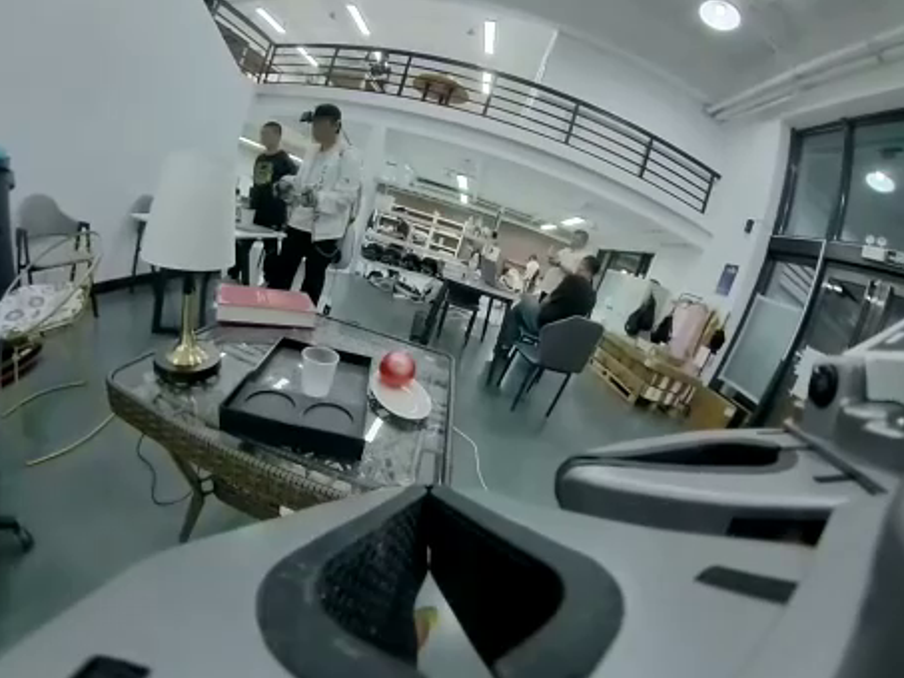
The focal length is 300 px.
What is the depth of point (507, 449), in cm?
168.0
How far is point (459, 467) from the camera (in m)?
1.433
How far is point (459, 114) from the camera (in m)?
3.632
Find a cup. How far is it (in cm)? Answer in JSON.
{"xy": [318, 359], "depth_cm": 55.4}
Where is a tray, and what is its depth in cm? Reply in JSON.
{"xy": [268, 407], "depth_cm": 44.6}
